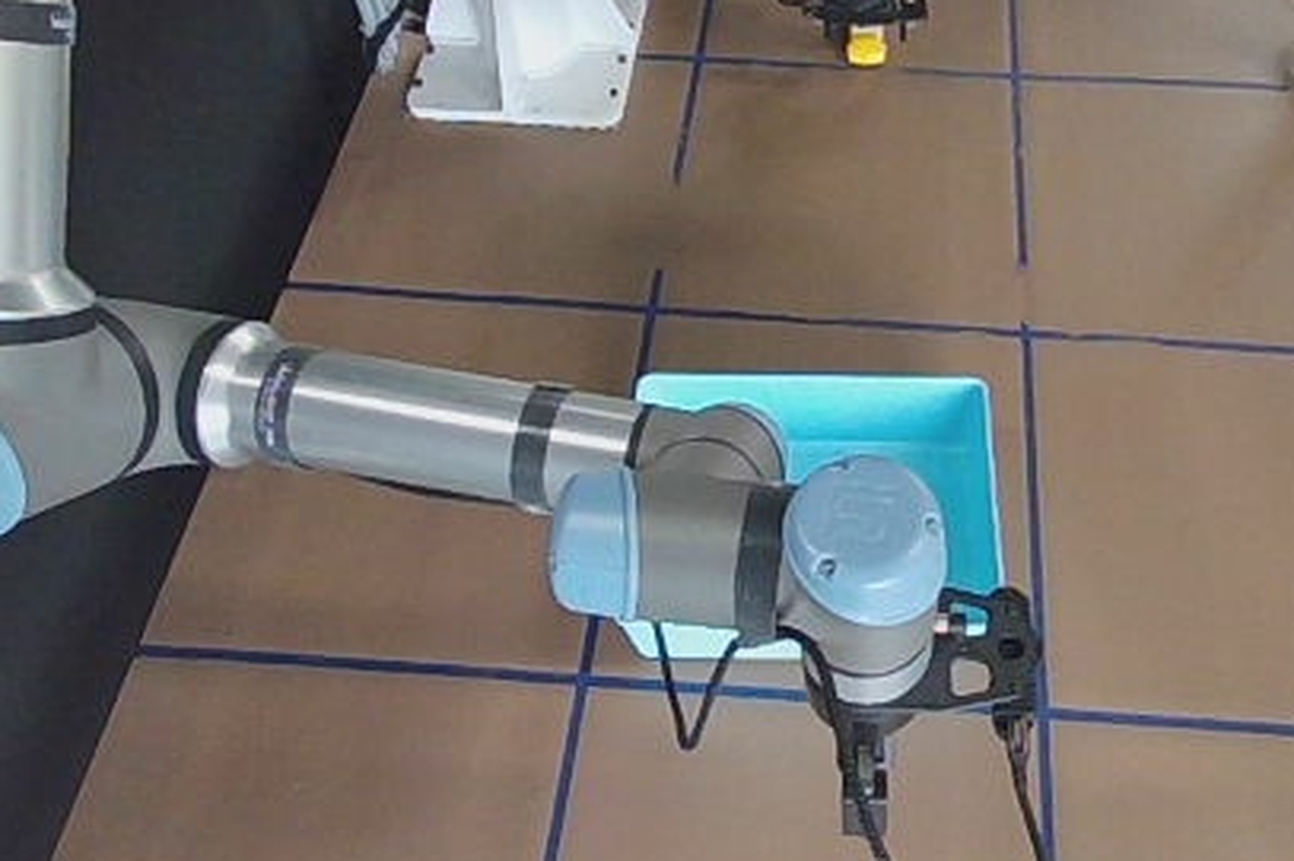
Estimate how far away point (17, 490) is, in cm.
60.0
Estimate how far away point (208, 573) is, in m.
1.081
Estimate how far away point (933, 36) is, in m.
1.508
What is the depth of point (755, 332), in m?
1.235
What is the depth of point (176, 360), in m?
0.710
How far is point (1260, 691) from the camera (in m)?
1.016
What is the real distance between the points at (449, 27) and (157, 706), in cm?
85.3
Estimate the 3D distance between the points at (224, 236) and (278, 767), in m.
0.630
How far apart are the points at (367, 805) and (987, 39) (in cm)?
111.4
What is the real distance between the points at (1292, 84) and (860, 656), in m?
1.147
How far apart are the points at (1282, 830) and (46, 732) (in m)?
1.092
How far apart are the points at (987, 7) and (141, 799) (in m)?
1.274
